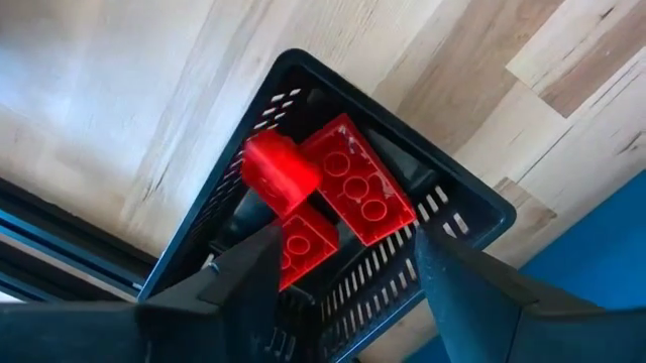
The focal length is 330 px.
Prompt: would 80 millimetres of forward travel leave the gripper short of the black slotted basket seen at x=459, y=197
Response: no

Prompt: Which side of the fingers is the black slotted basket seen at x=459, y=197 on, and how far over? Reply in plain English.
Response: 55 millimetres to the right, roughly.

